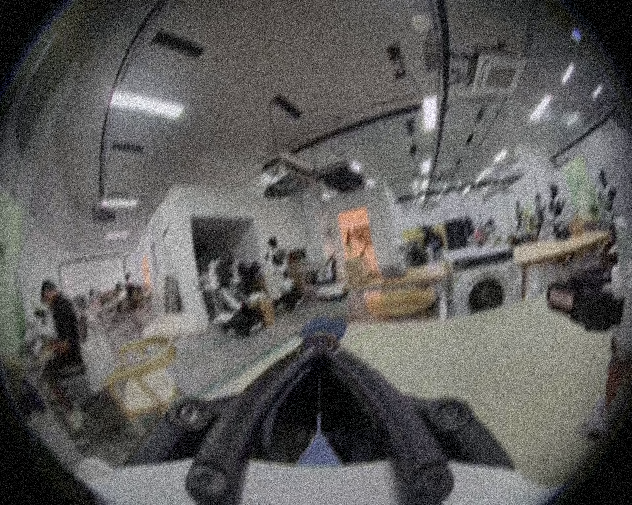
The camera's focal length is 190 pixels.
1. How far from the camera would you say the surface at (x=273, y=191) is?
19.5 ft
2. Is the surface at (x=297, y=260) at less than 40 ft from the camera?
Yes
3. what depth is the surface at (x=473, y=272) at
3.7 ft
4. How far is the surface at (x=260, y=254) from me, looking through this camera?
16.4 ft
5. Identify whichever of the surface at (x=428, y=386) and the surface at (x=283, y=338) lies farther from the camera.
The surface at (x=283, y=338)
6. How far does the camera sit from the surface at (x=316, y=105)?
13.8 ft
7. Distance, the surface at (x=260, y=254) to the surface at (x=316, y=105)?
14.8 ft
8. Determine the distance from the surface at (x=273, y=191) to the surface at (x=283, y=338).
16.1 ft
